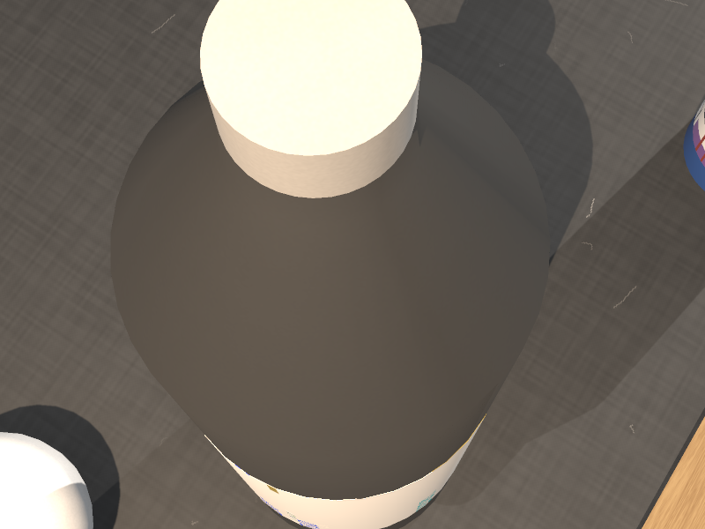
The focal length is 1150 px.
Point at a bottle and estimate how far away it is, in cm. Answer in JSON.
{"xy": [330, 257], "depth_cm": 18.0}
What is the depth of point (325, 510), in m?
0.323
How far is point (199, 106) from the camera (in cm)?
19.9
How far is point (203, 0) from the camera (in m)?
0.509
